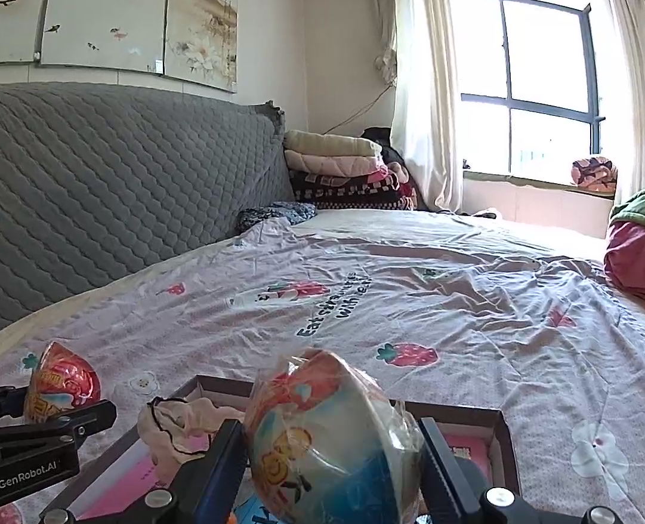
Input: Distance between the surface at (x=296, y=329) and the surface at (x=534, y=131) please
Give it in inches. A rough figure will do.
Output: 135 inches
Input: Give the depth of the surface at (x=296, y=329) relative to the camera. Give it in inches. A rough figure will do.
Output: 20 inches
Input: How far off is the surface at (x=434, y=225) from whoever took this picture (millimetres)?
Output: 1376 millimetres
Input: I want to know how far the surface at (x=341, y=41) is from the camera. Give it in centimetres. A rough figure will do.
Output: 260 centimetres
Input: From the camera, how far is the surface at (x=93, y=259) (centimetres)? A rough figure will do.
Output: 80 centimetres
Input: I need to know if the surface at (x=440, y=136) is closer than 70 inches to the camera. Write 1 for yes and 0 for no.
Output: 0
